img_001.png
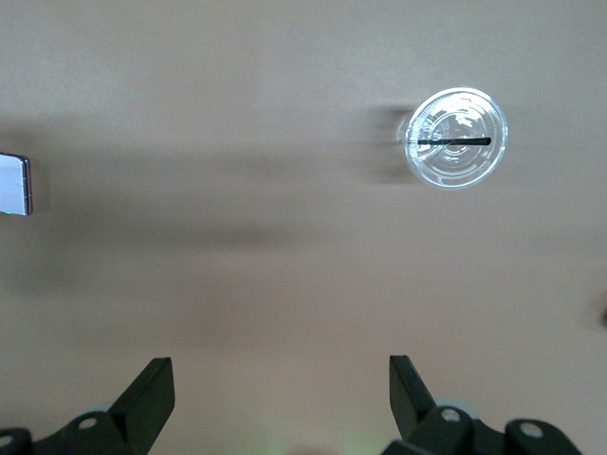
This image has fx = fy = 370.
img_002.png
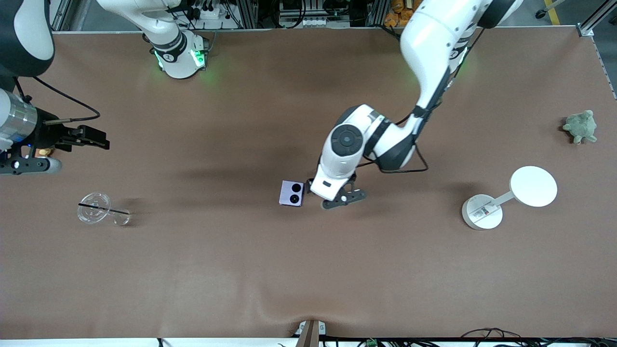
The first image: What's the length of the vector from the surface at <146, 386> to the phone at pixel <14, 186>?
54.8 cm
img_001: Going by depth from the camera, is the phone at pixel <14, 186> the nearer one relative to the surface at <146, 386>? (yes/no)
no
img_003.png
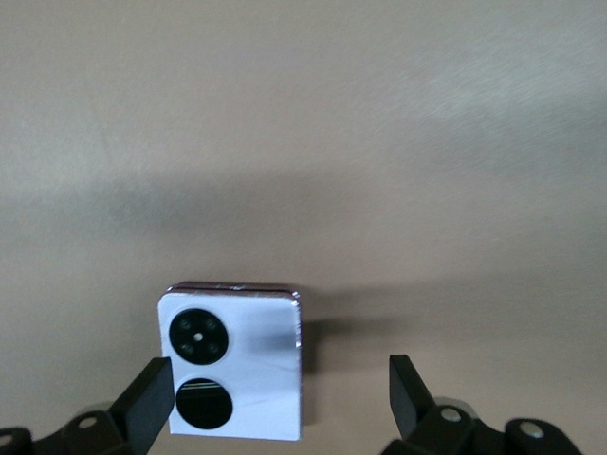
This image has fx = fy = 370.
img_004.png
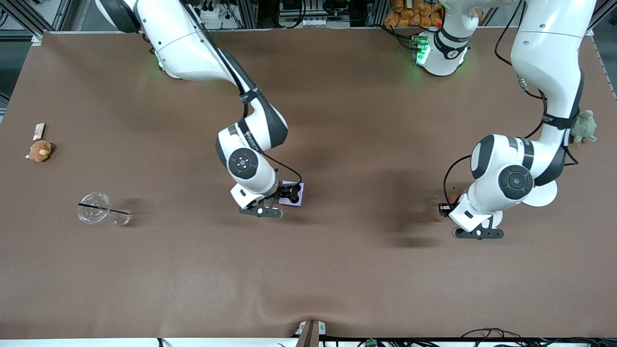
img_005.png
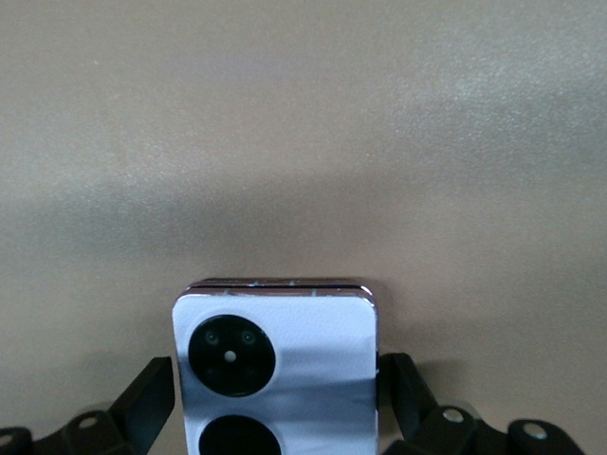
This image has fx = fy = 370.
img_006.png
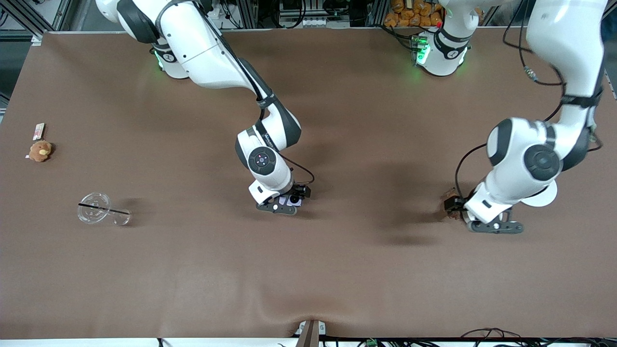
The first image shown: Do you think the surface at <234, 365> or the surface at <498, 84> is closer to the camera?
the surface at <498, 84>
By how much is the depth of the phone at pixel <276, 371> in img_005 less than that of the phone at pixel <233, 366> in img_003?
6.4 cm
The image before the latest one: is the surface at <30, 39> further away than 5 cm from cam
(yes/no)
yes
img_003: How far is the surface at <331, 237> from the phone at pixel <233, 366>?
8.5 cm
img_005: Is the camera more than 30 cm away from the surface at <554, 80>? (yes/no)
no
